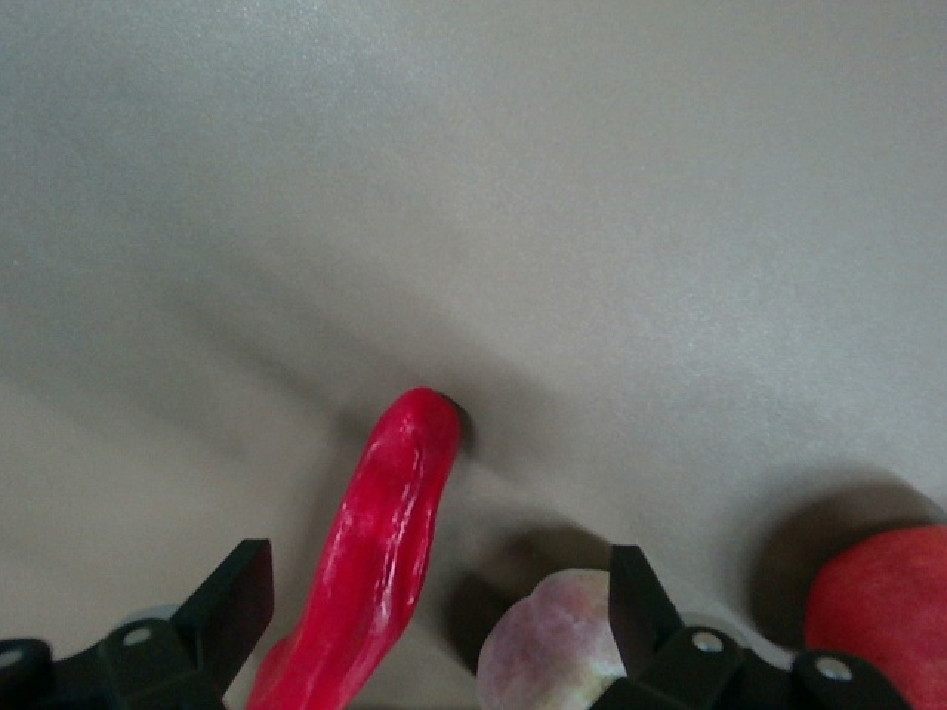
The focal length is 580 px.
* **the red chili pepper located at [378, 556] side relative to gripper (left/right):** left
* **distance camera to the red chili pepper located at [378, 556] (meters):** 0.174
